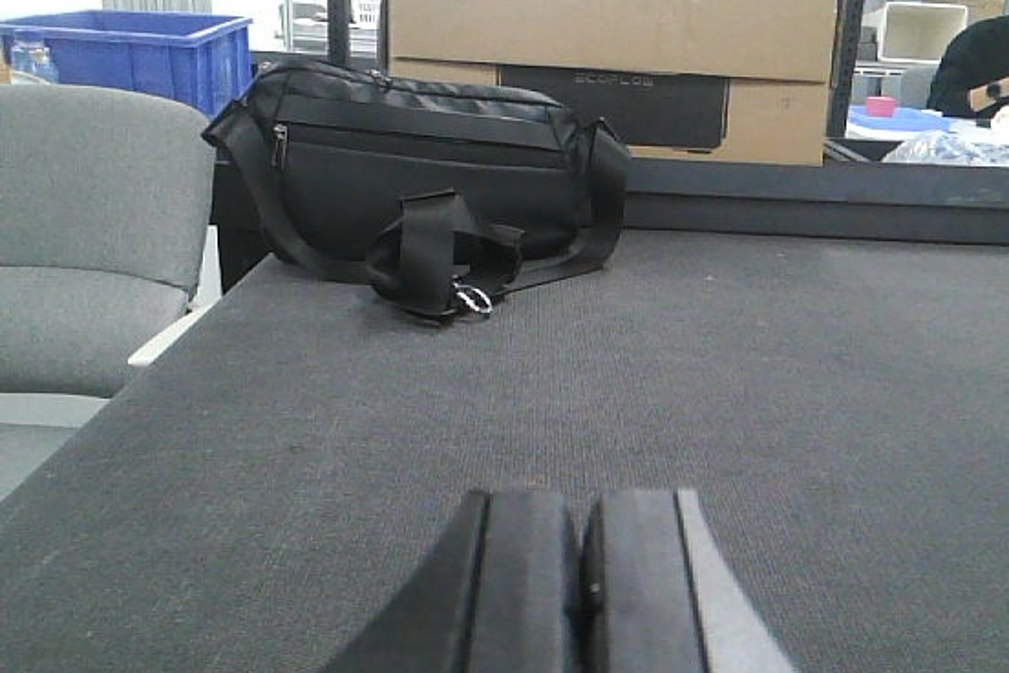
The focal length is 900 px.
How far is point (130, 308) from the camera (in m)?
1.093
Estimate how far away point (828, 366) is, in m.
0.603
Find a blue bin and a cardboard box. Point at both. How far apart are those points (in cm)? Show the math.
Blue bin: at (185, 57), depth ~ 137.6 cm
Cardboard box: at (688, 44), depth ~ 89.7 cm
Difference across the image ~ 70.1 cm
Depth difference = 137.6 - 89.7 = 47.9 cm
Distance = sqrt(difference across the image**2 + depth difference**2) = sqrt(70.1**2 + 47.9**2) = 84.9 cm
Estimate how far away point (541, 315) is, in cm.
67.6
